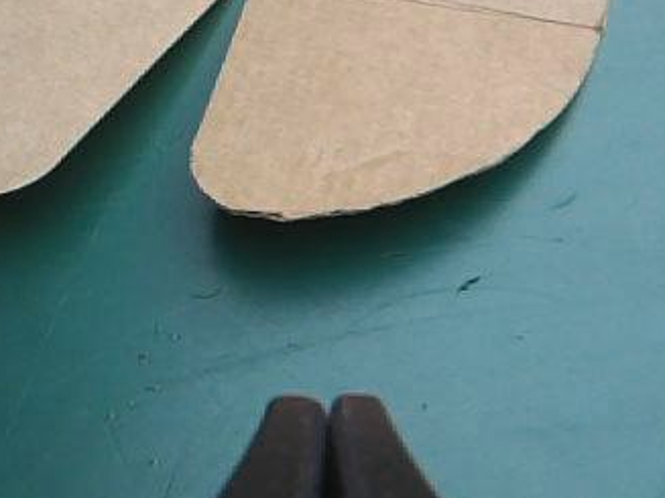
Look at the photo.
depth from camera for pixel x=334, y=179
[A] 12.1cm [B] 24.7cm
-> [B]
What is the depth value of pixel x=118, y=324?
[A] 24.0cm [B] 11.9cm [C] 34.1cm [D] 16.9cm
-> [A]
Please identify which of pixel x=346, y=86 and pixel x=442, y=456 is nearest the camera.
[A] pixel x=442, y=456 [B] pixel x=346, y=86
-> [A]
